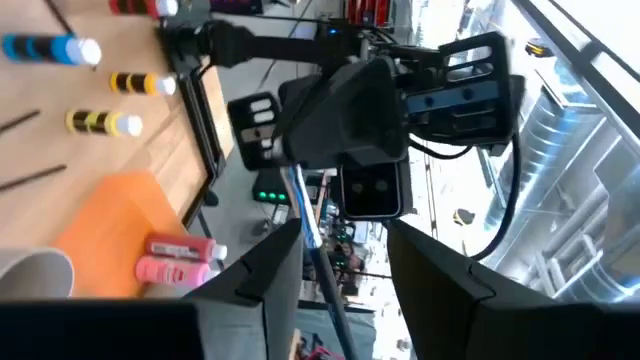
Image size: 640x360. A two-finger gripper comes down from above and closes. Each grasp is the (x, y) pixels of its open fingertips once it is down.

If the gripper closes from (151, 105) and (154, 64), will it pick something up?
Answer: Yes

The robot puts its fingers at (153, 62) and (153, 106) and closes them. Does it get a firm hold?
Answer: Yes

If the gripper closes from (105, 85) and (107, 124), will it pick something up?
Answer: No

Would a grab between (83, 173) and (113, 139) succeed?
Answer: No

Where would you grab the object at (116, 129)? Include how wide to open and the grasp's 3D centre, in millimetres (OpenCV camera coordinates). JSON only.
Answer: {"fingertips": [[115, 143], [116, 106]], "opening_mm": 53, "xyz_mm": [-292, -77, 465]}

